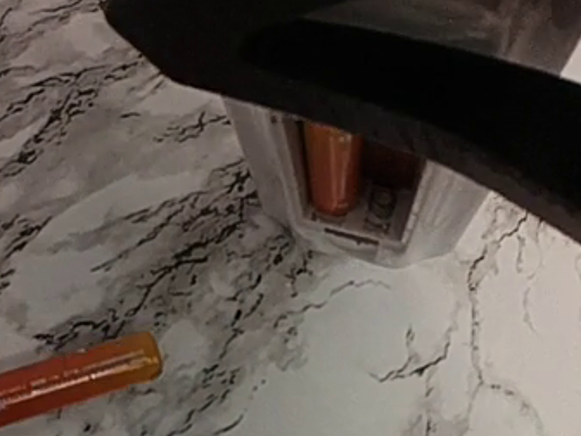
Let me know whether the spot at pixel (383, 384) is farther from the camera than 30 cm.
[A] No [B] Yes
A
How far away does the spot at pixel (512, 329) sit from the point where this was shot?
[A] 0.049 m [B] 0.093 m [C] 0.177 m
C
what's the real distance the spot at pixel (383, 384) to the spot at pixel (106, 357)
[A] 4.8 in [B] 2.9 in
B
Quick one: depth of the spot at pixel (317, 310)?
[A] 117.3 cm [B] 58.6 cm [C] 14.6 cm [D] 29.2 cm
C
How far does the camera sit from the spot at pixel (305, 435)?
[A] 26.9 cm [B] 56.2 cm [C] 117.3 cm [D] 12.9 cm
D
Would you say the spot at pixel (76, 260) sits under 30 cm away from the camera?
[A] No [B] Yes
B
